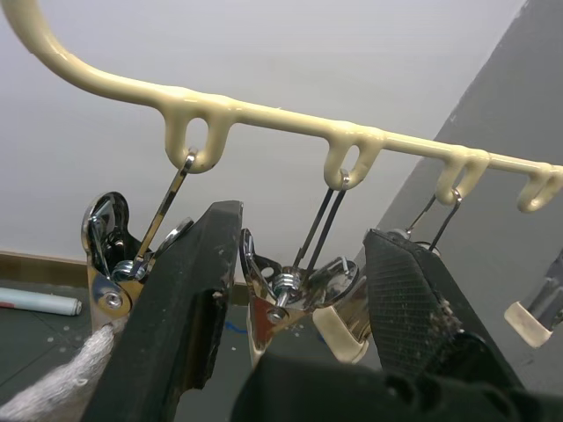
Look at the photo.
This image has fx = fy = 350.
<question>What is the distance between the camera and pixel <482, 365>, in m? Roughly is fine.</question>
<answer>0.06 metres, roughly.</answer>
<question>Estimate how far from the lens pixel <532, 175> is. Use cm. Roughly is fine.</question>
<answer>I'd estimate 18 centimetres.</answer>
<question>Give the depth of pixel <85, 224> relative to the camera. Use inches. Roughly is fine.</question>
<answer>Its depth is about 5 inches.</answer>
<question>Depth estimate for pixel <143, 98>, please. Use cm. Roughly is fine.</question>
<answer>Looks like 11 centimetres.</answer>
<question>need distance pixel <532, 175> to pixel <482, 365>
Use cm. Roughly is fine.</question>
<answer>Best guess: 16 centimetres.</answer>
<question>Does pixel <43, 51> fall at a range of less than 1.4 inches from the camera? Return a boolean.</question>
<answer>false</answer>
